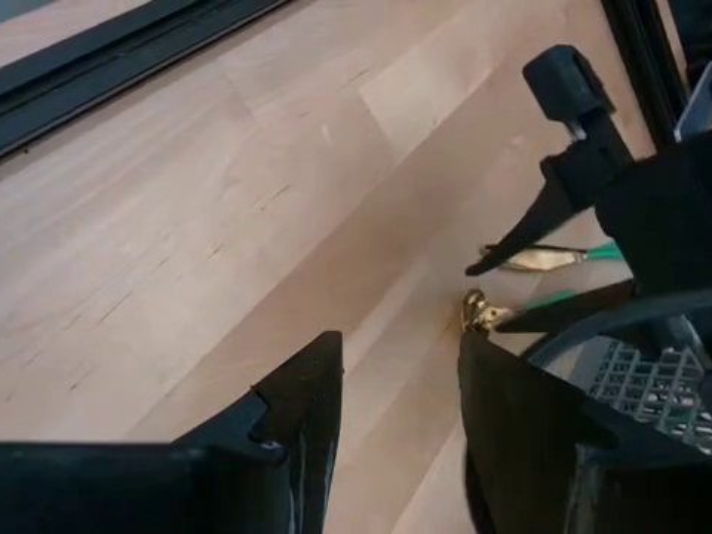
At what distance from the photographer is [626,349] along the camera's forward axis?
1.206ft

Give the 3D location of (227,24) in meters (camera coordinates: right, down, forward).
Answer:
(-0.054, -0.102, 0.201)

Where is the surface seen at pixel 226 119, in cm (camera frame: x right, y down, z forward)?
(-5.7, -6.4, 20.8)

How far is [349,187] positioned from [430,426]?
0.142 metres

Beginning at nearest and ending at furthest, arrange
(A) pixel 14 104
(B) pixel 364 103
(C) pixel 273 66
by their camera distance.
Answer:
(A) pixel 14 104, (C) pixel 273 66, (B) pixel 364 103

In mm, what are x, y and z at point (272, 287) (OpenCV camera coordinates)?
(-38, 9, 216)

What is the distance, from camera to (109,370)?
170mm

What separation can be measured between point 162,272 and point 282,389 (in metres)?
0.129

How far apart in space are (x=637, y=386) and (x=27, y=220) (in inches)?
14.55

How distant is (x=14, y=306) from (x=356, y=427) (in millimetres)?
158

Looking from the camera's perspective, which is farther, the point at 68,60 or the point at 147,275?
the point at 147,275

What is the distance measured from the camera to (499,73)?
0.346 meters

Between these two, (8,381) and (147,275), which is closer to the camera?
(8,381)

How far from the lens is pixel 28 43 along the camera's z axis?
0.156 meters

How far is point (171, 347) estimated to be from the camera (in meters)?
0.185

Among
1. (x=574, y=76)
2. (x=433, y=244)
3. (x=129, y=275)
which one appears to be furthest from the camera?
(x=433, y=244)

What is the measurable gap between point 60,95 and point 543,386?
0.555ft

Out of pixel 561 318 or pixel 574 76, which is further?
pixel 561 318

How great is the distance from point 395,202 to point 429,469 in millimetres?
151

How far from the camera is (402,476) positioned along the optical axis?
257 millimetres

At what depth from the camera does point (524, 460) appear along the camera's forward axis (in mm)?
72

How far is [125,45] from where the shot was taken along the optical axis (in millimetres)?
169

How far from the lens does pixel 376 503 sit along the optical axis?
0.243 metres
